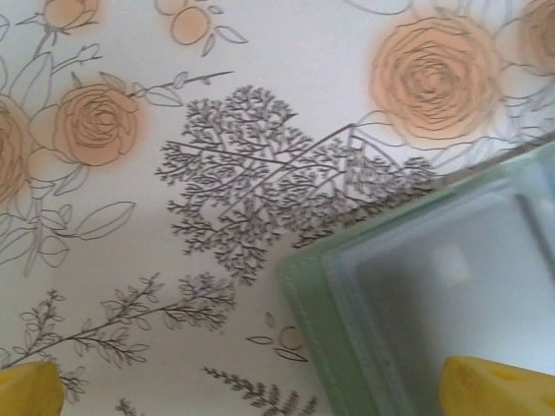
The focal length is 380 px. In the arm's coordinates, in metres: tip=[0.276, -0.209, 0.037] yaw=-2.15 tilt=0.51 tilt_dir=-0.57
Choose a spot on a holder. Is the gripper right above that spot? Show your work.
Holder: at (436, 295)
Where the gripper would land: (250, 354)
Offset right in the picture ≈ 0.054 m
Offset up in the picture ≈ 0.018 m
Picture right, in the arm's axes = (cos(yaw), sin(yaw)) = (cos(-2.15), sin(-2.15)) = (-0.547, -0.837)
Picture up, in the arm's axes = (-sin(yaw), cos(yaw)) = (0.837, -0.547)
Move = offset right · picture right + offset up · picture up = 0.054 · (-0.547, -0.837) + 0.018 · (0.837, -0.547) = (-0.014, -0.055) m
New position = tip + move = (0.276, -0.209) + (-0.014, -0.055) = (0.262, -0.264) m
Distance to move = √((-0.014)² + (-0.055)²) = 0.057 m
Lined up (within 0.02 m)? 0.057 ≥ 0.02, so no
